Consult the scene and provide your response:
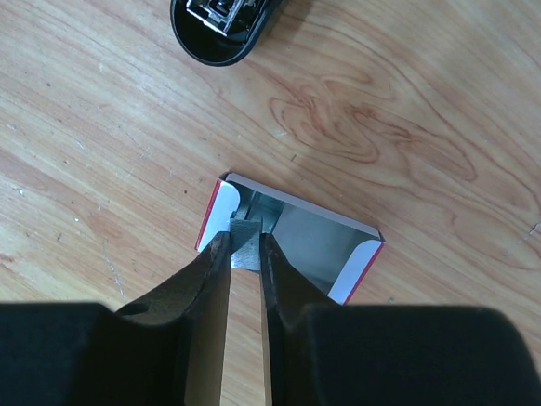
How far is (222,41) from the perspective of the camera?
0.10 metres

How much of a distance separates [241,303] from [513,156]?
13.5 cm

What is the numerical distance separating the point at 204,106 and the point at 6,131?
95 millimetres

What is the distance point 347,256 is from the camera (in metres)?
0.15

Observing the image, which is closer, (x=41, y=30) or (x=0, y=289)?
(x=41, y=30)

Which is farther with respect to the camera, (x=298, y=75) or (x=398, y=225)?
(x=398, y=225)

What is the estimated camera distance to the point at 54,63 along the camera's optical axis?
5.50 inches

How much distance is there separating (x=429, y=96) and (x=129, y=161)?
0.402 ft

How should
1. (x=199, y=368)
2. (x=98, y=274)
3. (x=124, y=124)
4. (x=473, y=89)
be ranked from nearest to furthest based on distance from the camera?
1. (x=199, y=368)
2. (x=473, y=89)
3. (x=124, y=124)
4. (x=98, y=274)

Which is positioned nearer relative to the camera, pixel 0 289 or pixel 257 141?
pixel 257 141

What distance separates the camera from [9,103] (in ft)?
0.49

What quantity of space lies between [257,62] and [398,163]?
0.07 m

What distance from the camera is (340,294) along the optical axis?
16.4 centimetres

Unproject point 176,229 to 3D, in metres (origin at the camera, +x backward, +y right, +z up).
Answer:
(-0.169, -0.044, -0.013)

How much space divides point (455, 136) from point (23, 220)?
0.20 m

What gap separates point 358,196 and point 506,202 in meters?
0.06

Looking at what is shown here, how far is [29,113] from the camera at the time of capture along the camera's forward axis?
0.497ft

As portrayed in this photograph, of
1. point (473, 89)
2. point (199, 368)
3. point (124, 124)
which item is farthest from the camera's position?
point (124, 124)

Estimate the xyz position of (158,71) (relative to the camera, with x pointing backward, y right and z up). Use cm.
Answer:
(-13.6, -4.3, 5.1)

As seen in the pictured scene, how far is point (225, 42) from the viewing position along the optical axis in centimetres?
10.5

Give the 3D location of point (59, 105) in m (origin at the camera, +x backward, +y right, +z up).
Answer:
(-0.148, -0.089, 0.041)

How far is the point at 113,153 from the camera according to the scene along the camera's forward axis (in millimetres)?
155

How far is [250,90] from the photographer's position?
0.441 ft
